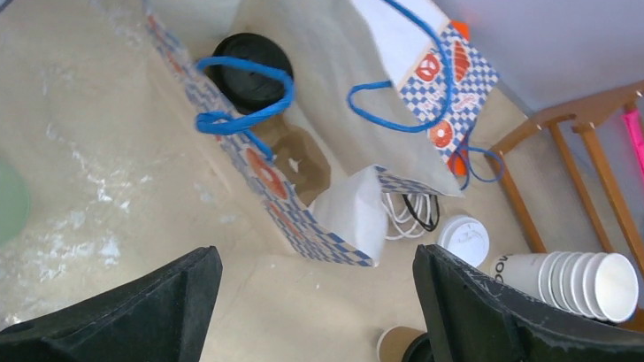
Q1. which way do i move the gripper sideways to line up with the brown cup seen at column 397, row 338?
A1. Right

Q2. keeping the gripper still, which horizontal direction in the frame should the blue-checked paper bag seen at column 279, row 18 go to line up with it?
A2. Right

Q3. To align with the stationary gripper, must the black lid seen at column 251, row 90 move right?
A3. Yes

